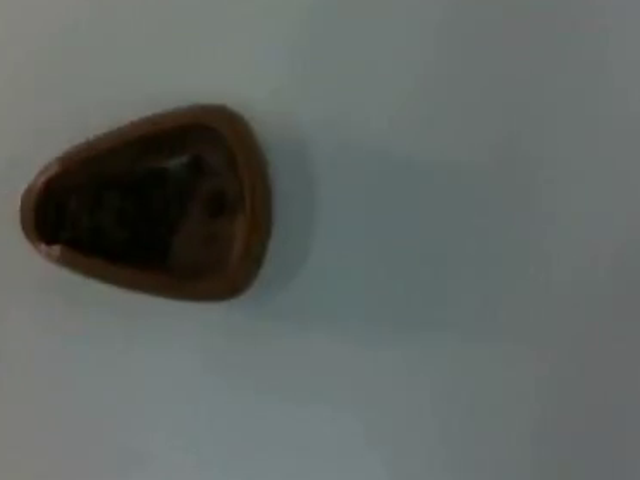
- For this image, is the point at x=315, y=363 less than 980 millimeters away from the camera?
- Yes
- Quick one: depth of the point at x=592, y=353?
- About 388 millimeters
- Work out how far the point at x=95, y=270 is from the camera's viewpoint.
- About 385 millimeters
- Find the depth of the point at x=339, y=224.
- About 405 millimeters
- Guess how far the point at x=147, y=14 is from the lens.
- About 430 millimeters
